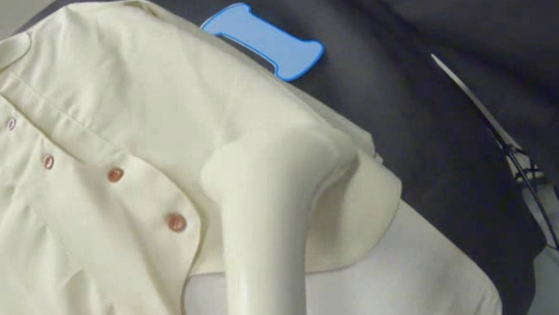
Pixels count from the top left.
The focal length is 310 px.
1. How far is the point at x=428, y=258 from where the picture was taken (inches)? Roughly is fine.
8 inches.
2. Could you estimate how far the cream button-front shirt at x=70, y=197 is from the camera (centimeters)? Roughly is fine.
21 centimeters.
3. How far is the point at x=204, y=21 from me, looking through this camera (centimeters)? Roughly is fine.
71 centimeters.
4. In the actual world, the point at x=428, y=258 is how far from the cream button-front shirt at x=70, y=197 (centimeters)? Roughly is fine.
29 centimeters.
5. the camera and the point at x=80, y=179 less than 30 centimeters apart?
Yes.
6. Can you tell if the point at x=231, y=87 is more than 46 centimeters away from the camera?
No.
